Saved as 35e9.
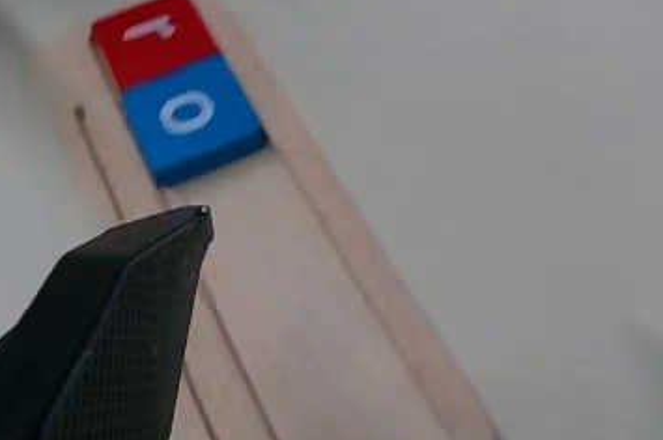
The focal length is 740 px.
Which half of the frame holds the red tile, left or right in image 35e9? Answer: left
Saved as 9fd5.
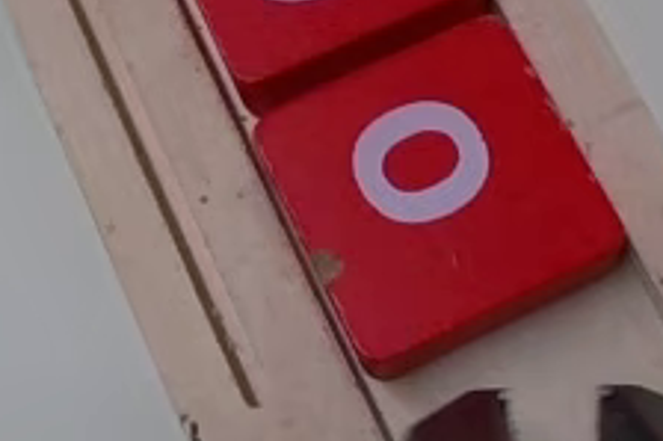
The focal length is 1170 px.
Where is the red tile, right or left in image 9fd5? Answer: right
